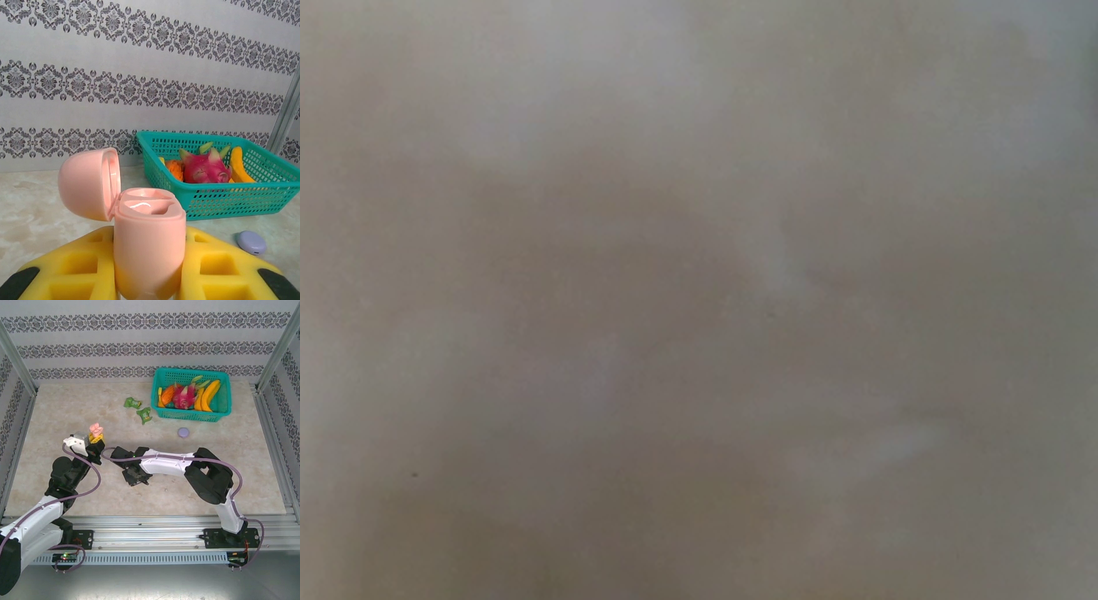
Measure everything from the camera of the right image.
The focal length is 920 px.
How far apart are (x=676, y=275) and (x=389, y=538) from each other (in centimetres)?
3.7

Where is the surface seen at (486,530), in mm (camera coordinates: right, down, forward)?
(-20, 22, 85)

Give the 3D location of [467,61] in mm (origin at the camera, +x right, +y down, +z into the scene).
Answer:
(-20, -20, 78)

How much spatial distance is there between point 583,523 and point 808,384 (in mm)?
25

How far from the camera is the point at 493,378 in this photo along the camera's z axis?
8.3 cm

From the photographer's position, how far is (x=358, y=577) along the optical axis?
0.274 ft

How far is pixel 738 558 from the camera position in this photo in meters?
0.089

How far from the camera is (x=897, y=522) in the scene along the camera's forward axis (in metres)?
0.091

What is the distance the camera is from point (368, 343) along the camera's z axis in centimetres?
8.1

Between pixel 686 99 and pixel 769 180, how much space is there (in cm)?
1.0

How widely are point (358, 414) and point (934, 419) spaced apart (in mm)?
55

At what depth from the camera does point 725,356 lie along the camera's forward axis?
0.282ft

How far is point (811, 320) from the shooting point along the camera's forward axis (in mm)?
87

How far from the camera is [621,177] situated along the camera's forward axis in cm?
8.2

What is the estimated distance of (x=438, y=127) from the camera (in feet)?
0.258

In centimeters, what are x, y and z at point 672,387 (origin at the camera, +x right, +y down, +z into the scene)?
(-0.3, 0.8, 8.6)

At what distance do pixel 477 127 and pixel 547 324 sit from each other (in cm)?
1.8
